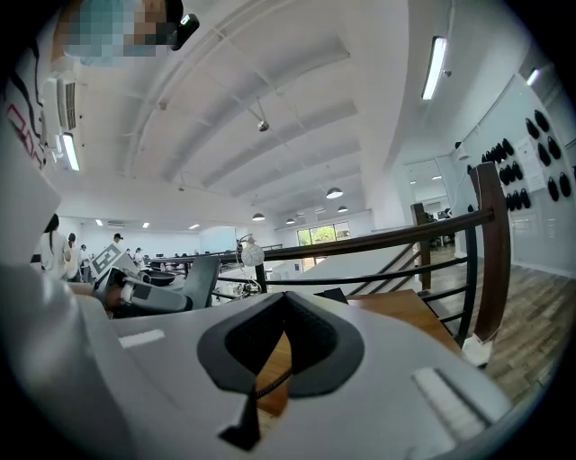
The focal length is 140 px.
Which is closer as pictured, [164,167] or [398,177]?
[398,177]

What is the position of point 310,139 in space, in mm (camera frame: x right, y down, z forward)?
(765, -2747, 3736)

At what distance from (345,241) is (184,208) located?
6.232 m

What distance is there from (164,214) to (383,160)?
7240 mm

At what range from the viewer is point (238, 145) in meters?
3.605

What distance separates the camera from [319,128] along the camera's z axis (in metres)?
3.272

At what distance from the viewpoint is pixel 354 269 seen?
2099mm

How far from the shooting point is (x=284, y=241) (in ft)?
25.720

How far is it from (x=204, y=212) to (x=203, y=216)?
6.60 inches

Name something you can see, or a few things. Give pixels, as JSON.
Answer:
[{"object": "dark coiled cord", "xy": [271, 384]}]

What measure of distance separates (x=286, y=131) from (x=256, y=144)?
99.1 centimetres

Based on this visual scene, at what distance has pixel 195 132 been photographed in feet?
8.723

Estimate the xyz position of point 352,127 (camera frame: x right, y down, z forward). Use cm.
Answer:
(194.0, -298.0, 321.9)

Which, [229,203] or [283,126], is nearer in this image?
[283,126]

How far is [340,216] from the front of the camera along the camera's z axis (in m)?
7.276

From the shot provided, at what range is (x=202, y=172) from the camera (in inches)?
174.71

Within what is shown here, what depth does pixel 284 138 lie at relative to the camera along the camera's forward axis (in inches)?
141.55

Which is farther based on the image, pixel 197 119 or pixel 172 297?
pixel 197 119
